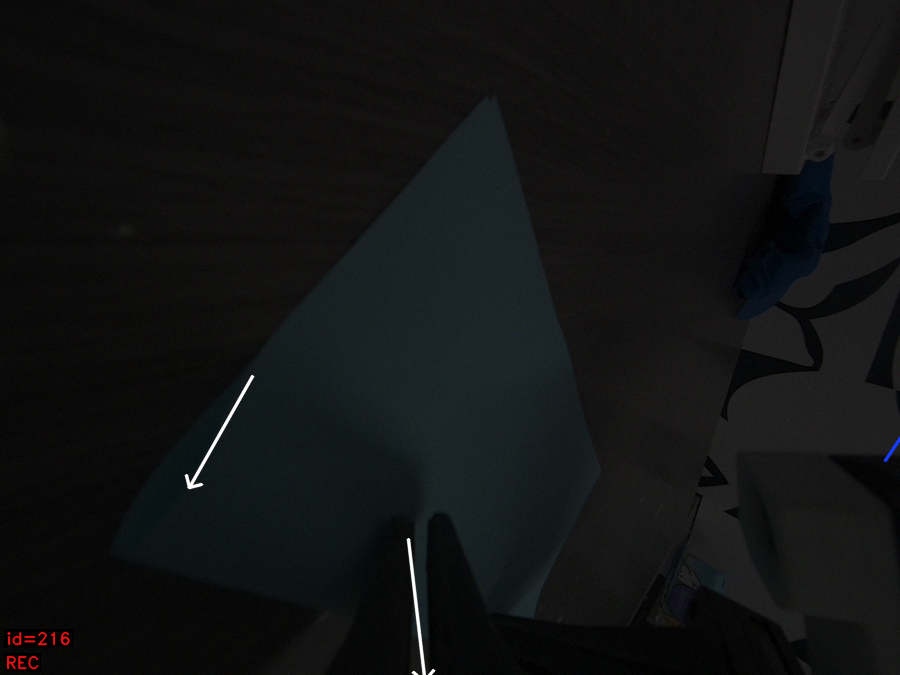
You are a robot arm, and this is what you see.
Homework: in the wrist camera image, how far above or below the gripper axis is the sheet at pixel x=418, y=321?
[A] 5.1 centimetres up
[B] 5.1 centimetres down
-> [A]
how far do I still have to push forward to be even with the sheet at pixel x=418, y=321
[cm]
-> 1.3 centimetres
